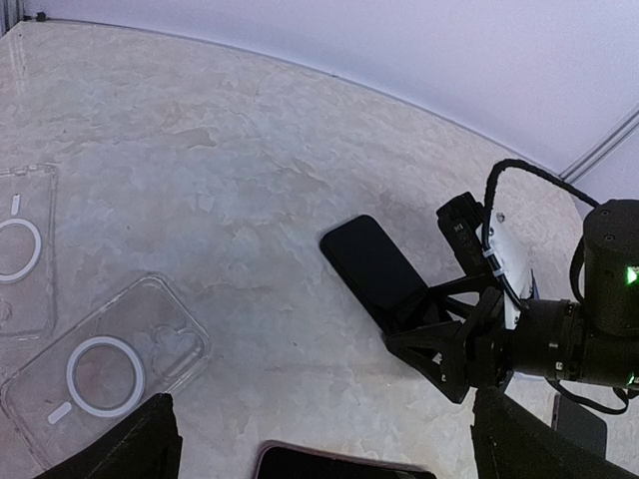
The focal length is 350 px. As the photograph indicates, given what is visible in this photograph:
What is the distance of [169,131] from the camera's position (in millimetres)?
314

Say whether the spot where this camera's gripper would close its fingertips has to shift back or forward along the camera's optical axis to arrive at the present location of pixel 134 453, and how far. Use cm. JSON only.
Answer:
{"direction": "back", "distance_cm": 2.8}

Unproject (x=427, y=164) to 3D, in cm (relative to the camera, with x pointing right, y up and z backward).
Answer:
(14.6, 10.3, -45.8)

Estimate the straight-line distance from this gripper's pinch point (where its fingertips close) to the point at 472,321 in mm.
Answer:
159

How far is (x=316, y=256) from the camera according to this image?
12.11 inches

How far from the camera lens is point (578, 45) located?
440 millimetres

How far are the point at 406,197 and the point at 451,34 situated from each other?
0.958ft

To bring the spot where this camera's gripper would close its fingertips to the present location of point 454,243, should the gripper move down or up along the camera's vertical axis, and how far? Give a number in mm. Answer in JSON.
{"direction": "up", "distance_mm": 48}

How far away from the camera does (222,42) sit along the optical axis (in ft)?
1.493

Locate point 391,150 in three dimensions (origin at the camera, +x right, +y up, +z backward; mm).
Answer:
(92, 116, -440)

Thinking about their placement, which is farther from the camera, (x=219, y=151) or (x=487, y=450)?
(x=219, y=151)

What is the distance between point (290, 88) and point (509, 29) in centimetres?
37.0

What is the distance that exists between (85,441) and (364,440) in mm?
199

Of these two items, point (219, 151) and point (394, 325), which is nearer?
point (394, 325)

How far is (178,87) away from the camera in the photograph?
351 millimetres

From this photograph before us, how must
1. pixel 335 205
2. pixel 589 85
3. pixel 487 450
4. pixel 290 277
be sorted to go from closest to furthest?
pixel 487 450, pixel 290 277, pixel 335 205, pixel 589 85

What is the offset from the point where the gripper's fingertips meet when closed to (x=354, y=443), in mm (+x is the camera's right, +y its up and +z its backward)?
(24, -102, -139)

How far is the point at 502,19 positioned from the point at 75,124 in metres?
0.591

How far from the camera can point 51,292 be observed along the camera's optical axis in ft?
0.654

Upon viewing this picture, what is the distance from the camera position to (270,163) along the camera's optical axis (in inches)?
13.55

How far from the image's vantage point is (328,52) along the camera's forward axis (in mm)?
487

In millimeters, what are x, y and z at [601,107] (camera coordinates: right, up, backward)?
(605, 286, -553)

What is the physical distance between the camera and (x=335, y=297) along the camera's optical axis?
0.968ft

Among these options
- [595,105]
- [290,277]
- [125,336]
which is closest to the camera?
[125,336]

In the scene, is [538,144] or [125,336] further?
[538,144]

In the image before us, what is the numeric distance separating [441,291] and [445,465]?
16.2cm

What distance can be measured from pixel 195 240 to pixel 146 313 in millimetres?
72
